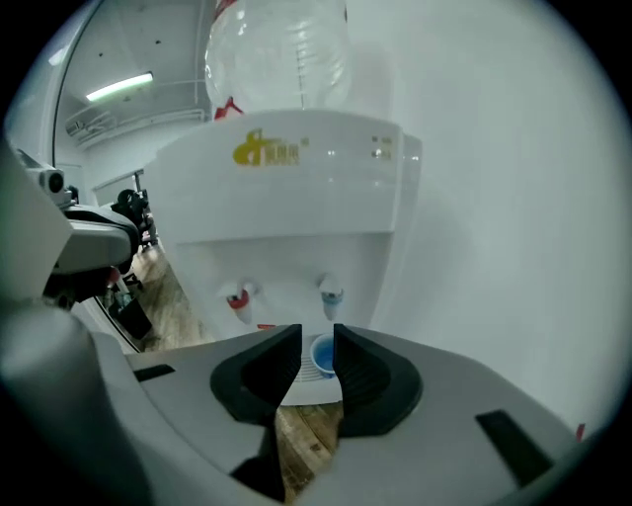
Distance between pixel (377, 162) and the blue tap at (331, 292) please
Roughly is fine.

0.14 m.

What distance is the red tap from the camera at? Roughly is fine.

0.19 m.

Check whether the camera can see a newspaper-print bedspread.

No.

